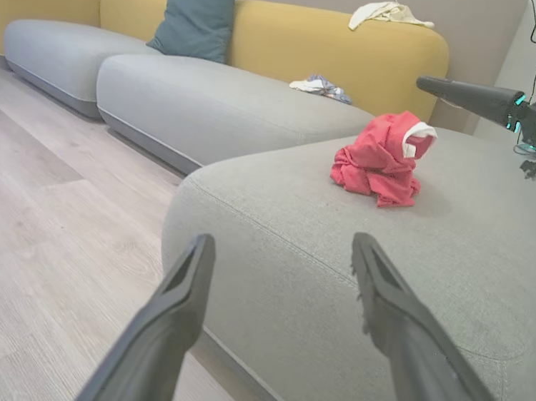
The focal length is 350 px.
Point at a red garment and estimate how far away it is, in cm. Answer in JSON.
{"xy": [372, 168], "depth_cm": 52.4}
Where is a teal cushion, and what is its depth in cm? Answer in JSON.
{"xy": [195, 28], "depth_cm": 173.8}
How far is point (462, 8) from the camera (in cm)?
138.2
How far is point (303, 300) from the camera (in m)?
0.421
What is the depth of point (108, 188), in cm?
115.1
